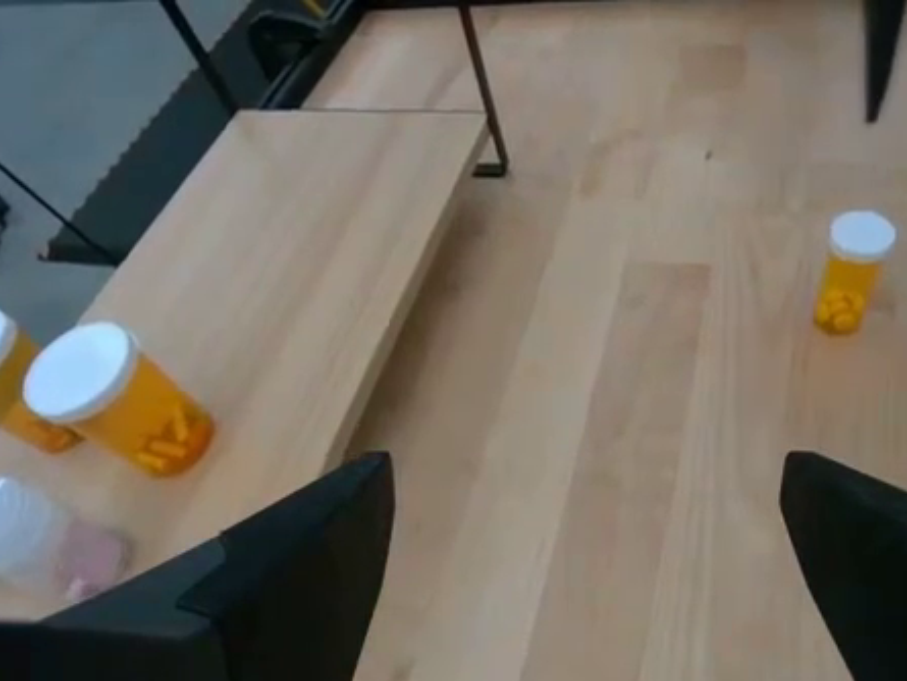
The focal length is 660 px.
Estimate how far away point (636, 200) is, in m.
0.409
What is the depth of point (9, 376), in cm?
28.7
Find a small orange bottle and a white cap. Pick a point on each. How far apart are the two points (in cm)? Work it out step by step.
Small orange bottle: at (861, 233), depth ≈ 28.5 cm
White cap: at (82, 368), depth ≈ 26.0 cm
Difference across the image ≈ 32.8 cm
Depth difference = 28.5 - 26.0 = 2.5 cm
Distance = √(difference across the image² + depth difference²) = √(32.8² + 2.5²) = 32.9 cm
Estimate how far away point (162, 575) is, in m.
0.065
